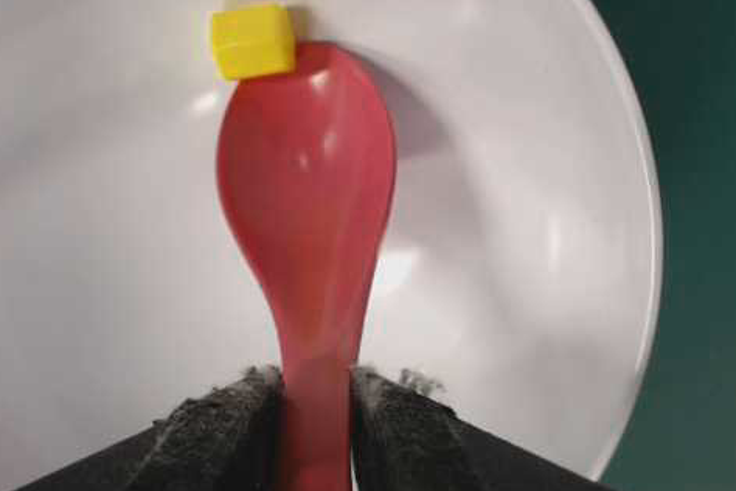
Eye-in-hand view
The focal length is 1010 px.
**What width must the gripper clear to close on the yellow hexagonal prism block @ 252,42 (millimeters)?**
17 mm.

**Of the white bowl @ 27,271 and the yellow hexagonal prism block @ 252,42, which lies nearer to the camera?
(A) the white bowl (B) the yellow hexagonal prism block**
(B) the yellow hexagonal prism block

